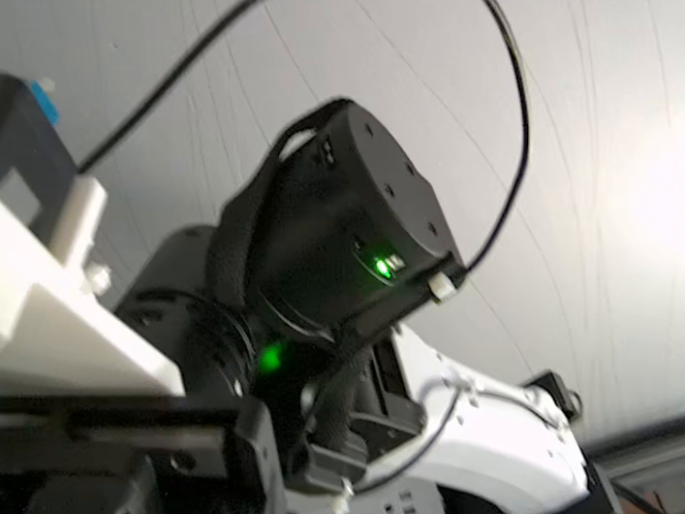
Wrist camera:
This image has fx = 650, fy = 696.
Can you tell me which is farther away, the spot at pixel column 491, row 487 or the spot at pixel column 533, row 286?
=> The spot at pixel column 533, row 286, by depth.
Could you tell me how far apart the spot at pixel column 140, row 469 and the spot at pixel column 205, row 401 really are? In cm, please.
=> Somewhere around 2.3 cm.
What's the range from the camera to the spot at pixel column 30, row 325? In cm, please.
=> It's roughly 13.3 cm from the lens.
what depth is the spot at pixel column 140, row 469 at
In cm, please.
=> 15.0 cm from the camera.
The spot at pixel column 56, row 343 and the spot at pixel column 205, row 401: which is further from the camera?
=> The spot at pixel column 205, row 401 is farther.
